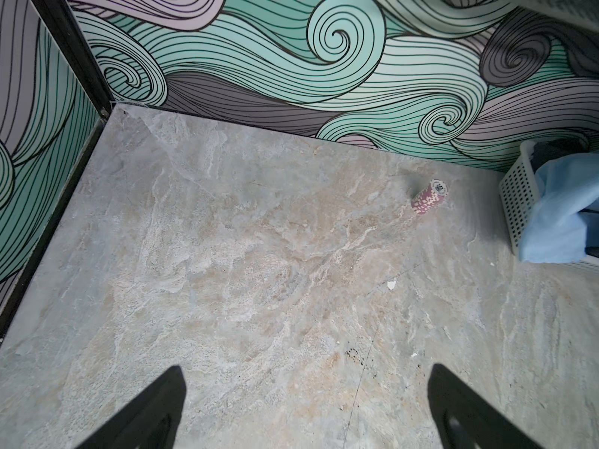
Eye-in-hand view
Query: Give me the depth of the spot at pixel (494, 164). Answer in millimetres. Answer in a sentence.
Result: The distance between the lens and the spot at pixel (494, 164) is 654 mm.
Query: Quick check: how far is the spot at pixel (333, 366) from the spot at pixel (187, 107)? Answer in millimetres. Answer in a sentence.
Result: Measured point to point, the spot at pixel (333, 366) and the spot at pixel (187, 107) are 559 mm apart.
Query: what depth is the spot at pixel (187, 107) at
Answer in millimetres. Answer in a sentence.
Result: The distance from the camera to the spot at pixel (187, 107) is 560 mm.
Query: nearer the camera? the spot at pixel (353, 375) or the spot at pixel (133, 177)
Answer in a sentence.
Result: For the spot at pixel (353, 375) versus the spot at pixel (133, 177), closer to the camera is the spot at pixel (353, 375).
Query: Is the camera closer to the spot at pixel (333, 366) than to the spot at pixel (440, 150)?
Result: yes
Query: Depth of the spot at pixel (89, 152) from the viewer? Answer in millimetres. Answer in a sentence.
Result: The z-distance from the camera to the spot at pixel (89, 152) is 515 mm.
